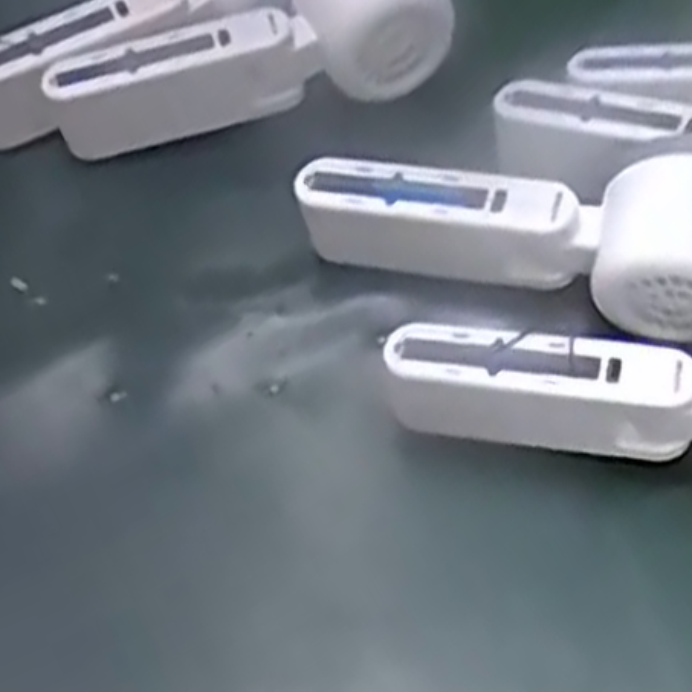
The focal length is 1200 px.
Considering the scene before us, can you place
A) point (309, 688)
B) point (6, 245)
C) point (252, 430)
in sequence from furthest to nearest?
point (6, 245) → point (252, 430) → point (309, 688)

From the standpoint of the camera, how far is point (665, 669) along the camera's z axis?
1.219 feet

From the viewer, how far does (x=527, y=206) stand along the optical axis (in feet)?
1.39

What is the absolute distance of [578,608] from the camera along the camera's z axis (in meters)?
0.39

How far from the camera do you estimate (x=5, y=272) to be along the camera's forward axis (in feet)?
1.54

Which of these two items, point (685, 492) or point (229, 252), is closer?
point (685, 492)

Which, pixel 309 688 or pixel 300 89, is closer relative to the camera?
pixel 309 688

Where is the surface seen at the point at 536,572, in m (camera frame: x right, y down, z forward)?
(0.063, 0.075, 0.394)

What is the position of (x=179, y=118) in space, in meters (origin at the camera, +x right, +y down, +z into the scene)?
(-0.068, -0.092, 0.494)

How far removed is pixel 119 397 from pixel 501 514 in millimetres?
147

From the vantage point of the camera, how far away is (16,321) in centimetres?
46.2

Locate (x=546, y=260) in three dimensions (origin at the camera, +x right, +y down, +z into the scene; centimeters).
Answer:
(7.1, -3.0, 43.0)

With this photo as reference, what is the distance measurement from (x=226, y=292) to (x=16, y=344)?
0.08 metres

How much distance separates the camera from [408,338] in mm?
408

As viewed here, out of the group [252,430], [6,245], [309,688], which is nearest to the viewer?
[309,688]

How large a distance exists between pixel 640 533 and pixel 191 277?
0.650 feet

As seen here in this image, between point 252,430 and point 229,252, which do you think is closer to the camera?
point 252,430

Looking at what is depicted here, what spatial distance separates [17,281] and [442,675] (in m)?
0.22

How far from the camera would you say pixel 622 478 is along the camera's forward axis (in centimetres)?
41.0

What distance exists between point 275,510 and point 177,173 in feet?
0.53

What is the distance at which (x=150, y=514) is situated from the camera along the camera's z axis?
415mm

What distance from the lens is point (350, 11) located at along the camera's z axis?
0.49 m

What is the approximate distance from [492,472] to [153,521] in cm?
11.9
